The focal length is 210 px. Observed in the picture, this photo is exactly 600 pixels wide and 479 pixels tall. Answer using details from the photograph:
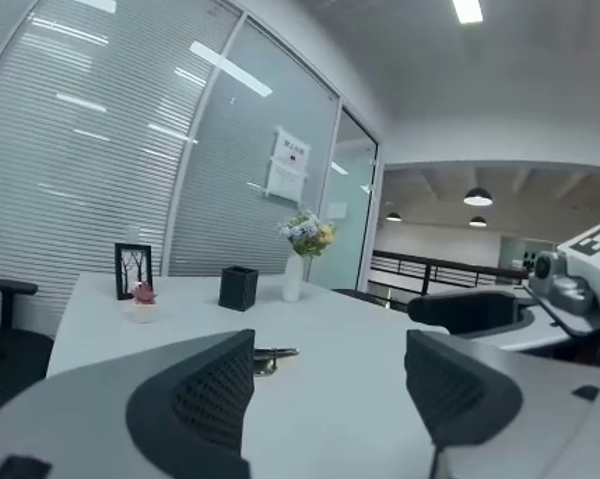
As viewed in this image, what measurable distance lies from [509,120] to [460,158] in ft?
2.48

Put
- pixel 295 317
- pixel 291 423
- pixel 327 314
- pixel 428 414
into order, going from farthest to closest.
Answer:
1. pixel 327 314
2. pixel 295 317
3. pixel 291 423
4. pixel 428 414

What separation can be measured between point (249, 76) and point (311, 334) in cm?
145.4

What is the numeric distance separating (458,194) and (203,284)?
4.69m

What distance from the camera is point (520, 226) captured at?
2.75m

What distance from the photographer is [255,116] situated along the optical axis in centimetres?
121.8

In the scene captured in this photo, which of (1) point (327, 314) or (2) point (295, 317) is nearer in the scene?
(2) point (295, 317)

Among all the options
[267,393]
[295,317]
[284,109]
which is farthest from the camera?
[284,109]

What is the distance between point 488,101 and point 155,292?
3337mm

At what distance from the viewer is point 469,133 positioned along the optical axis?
1.79 meters

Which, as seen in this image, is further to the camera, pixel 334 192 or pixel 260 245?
pixel 334 192

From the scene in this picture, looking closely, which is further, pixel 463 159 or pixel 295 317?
pixel 463 159

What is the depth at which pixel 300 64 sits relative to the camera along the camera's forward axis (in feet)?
4.50

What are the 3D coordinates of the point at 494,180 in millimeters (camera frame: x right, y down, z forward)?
(3656, -1120, 2943)

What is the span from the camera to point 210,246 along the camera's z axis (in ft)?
3.80

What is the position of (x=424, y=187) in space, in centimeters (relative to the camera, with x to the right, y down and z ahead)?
(271.0, -114.3, 406.5)

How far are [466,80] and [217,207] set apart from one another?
3183 millimetres

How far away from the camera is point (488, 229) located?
125.47 inches

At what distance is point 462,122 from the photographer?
6.061 ft

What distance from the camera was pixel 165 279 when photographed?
0.76 m

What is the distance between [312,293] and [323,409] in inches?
26.49

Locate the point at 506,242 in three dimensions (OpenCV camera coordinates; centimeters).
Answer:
(399.5, 8.5, 298.0)

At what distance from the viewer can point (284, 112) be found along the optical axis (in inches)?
53.61
